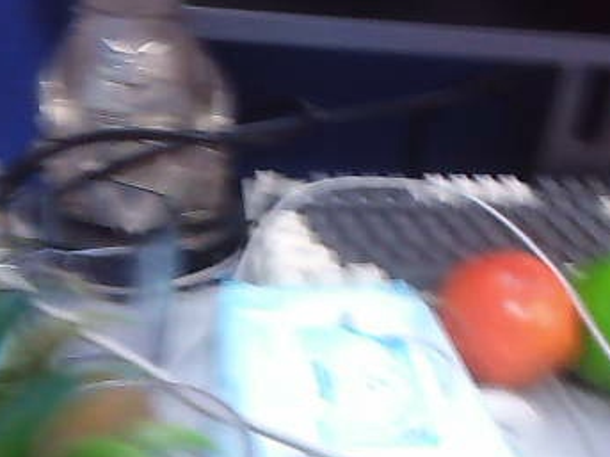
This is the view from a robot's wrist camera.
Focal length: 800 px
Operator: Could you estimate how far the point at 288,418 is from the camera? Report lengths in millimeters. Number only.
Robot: 354
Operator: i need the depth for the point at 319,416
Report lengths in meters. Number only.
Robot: 0.357
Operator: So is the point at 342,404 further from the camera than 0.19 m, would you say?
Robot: yes
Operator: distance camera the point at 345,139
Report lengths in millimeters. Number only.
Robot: 612
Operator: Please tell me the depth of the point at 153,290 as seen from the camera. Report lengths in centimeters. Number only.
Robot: 50.8
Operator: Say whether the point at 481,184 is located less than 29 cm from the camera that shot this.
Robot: no
